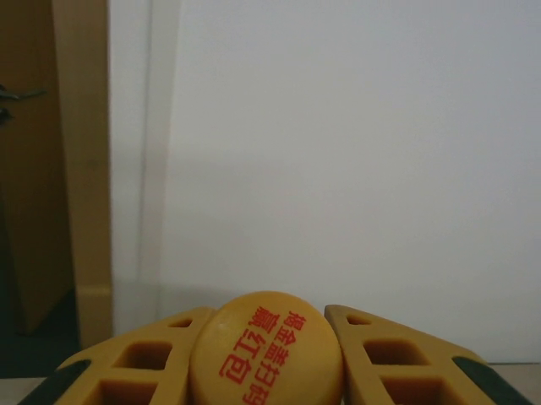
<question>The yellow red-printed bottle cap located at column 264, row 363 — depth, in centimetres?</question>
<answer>5.9 cm</answer>
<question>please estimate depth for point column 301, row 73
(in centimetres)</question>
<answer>36.3 cm</answer>
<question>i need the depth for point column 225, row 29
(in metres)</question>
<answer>0.332 m</answer>
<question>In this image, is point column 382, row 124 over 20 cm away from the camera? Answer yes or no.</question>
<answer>yes</answer>
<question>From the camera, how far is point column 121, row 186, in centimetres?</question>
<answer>39.5 cm</answer>
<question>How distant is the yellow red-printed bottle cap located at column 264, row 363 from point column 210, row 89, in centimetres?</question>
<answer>34.1 cm</answer>
